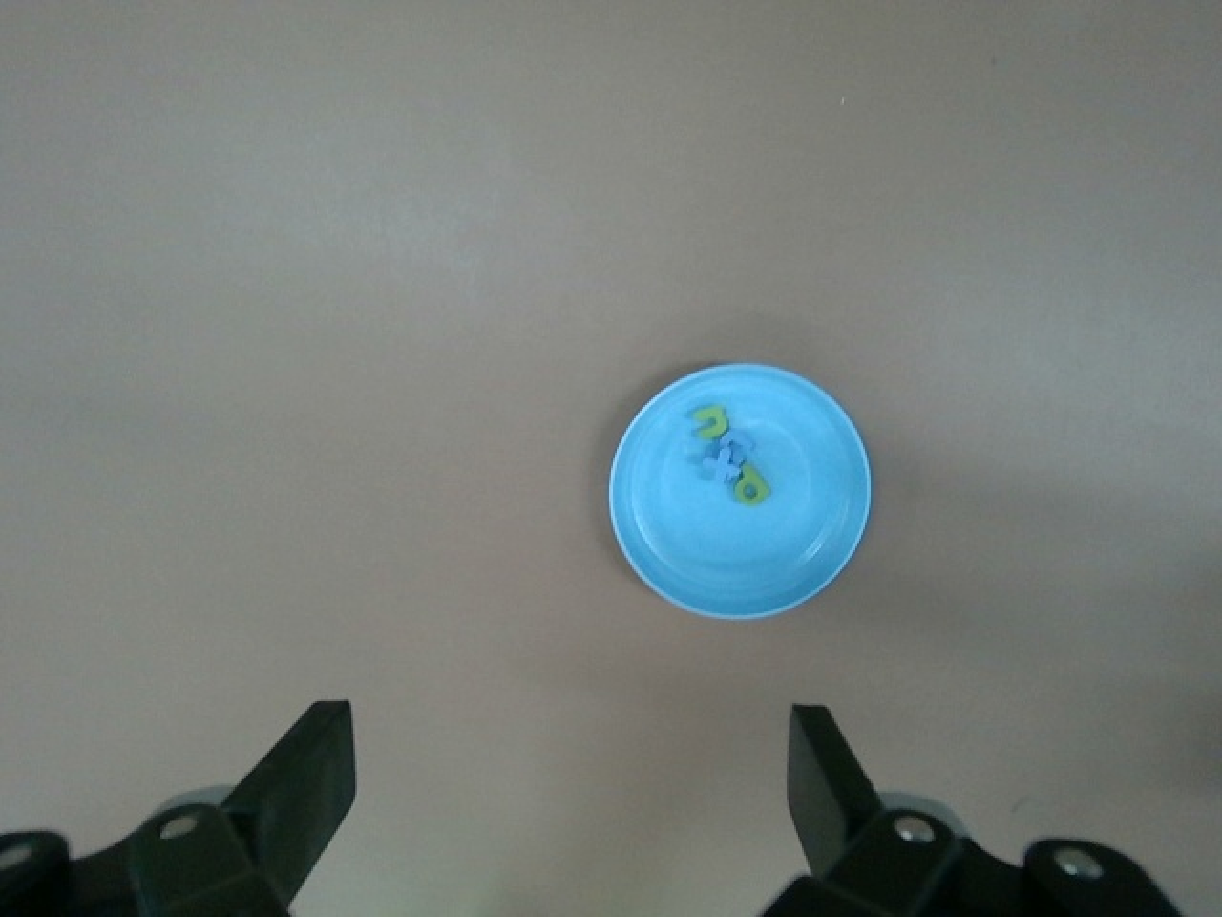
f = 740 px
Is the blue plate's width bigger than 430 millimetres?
No.

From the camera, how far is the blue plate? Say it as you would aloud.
Five hundred ninety-four millimetres.

